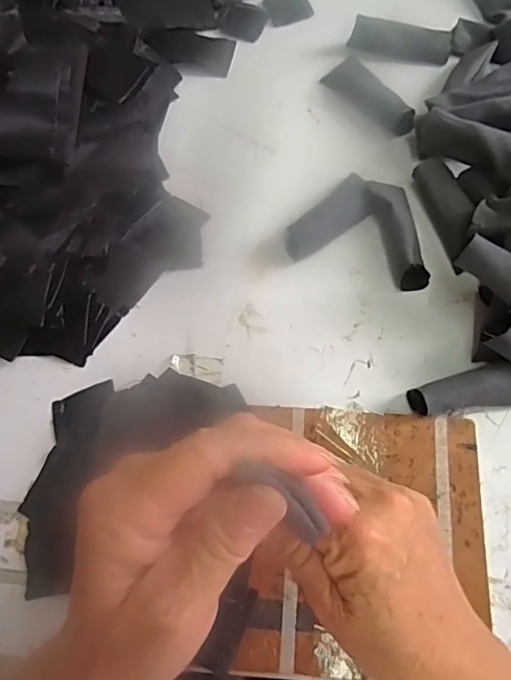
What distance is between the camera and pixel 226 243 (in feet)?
1.544

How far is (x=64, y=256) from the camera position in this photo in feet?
1.405

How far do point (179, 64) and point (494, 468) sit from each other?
19.72 inches

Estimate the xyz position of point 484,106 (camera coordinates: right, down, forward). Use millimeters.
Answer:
(208, -212, 463)

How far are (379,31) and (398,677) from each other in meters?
0.574

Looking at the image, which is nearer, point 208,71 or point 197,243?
point 197,243

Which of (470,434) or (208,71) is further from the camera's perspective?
(208,71)

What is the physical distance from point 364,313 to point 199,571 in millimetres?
319

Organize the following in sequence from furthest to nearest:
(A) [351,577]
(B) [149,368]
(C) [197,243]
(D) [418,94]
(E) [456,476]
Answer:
(D) [418,94] > (C) [197,243] > (B) [149,368] > (E) [456,476] > (A) [351,577]

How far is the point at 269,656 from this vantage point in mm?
337

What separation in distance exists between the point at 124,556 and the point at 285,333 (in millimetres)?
294

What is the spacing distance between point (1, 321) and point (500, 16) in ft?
1.925

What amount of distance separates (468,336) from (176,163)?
1.042 feet

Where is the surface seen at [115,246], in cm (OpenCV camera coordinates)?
(-12.3, -8.2, 45.3)

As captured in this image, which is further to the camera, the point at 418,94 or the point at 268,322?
the point at 418,94

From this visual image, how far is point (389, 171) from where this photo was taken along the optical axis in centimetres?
49.5

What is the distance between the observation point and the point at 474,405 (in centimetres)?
38.8

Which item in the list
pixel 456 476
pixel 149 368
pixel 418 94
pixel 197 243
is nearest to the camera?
pixel 456 476

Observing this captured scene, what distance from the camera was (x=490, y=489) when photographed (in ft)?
1.256

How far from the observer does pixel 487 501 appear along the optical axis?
0.378m

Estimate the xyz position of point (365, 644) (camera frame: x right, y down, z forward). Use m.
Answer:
(0.043, 0.120, 0.201)

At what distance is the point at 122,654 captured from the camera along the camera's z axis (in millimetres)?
160

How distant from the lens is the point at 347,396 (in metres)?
0.413
